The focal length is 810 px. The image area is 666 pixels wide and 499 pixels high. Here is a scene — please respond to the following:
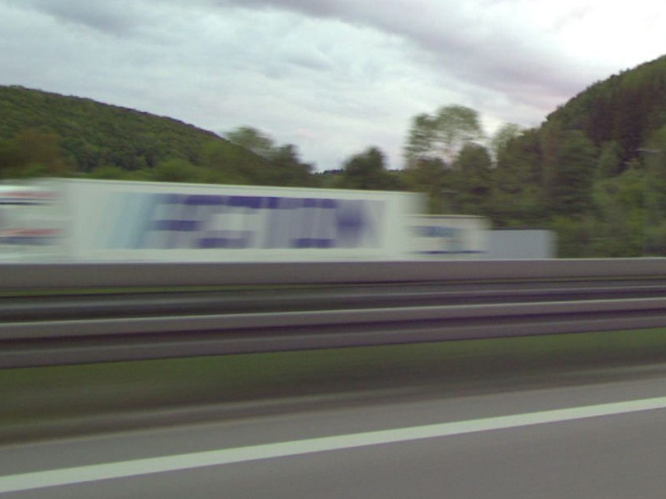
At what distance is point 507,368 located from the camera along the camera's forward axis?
26.3ft

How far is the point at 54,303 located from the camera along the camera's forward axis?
910cm

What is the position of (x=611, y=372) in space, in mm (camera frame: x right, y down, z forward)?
(2723, 1176, 7669)

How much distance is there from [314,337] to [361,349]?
0.99 m

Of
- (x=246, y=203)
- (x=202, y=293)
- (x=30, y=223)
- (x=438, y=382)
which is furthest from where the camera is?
(x=246, y=203)

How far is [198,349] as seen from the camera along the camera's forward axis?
672 centimetres

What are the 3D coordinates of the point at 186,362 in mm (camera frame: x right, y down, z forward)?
(-1315, 1015, 8096)

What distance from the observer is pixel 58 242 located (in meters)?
29.6

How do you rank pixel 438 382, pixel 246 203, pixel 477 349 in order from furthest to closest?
1. pixel 246 203
2. pixel 477 349
3. pixel 438 382

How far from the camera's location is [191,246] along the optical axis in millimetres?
31271

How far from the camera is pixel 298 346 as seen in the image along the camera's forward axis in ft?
22.8

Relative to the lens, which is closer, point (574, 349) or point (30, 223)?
point (574, 349)

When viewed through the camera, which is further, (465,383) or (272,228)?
(272,228)

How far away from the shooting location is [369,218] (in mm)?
34057

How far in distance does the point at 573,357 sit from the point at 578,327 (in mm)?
764

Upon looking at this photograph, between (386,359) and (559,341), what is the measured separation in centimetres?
182

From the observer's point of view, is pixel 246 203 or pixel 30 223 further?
pixel 246 203

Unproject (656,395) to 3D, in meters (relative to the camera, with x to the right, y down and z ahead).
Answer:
(2.80, 1.24, 6.72)

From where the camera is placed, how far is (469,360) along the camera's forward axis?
27.2ft

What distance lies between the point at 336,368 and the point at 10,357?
2.82 m

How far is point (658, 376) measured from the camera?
7668mm

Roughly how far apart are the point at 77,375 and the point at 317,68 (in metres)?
25.8

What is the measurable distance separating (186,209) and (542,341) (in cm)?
2371
